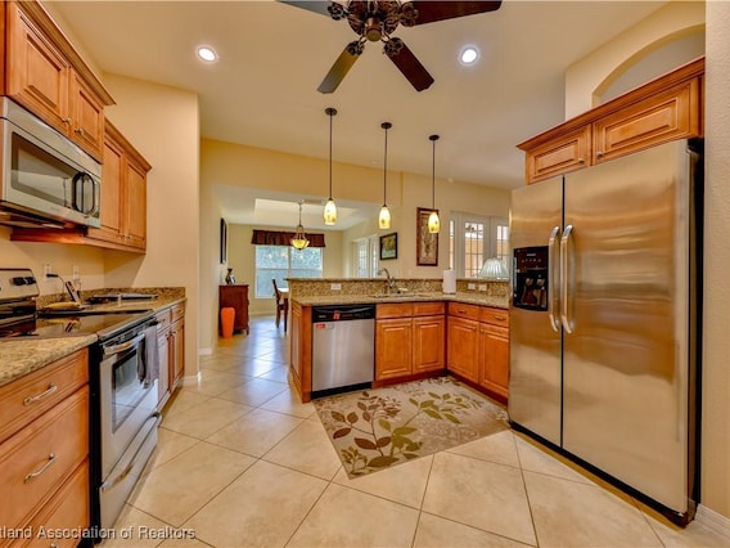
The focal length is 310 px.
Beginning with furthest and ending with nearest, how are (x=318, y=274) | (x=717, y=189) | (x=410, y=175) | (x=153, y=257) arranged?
(x=318, y=274)
(x=410, y=175)
(x=153, y=257)
(x=717, y=189)

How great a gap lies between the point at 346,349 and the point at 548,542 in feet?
6.31

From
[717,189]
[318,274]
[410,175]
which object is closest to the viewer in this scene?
[717,189]

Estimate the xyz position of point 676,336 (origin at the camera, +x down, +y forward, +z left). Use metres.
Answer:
(0.29, 1.40, -1.47)

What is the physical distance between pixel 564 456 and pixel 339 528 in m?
1.48

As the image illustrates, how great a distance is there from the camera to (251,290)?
27.6ft

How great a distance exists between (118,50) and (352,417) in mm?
3531

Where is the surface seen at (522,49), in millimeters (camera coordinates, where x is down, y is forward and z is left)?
(-1757, 2362, -1238)

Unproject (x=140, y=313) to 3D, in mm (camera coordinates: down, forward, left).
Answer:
(249, 1981, 1420)

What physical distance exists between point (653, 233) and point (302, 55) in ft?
8.85

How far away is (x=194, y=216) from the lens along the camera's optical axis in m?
3.14

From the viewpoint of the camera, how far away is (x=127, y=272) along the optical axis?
9.75ft

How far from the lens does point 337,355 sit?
2879mm

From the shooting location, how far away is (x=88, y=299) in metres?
2.59

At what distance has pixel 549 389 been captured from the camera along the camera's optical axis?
6.51 ft

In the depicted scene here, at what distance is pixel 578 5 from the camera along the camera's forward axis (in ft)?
6.44

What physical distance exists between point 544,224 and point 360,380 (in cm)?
209

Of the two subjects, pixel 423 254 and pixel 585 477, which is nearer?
pixel 585 477

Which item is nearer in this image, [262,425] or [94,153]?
[94,153]

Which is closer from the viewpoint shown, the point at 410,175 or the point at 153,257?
the point at 153,257

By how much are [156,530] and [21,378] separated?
0.96 m

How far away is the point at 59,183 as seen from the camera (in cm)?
162

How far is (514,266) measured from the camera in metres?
2.21
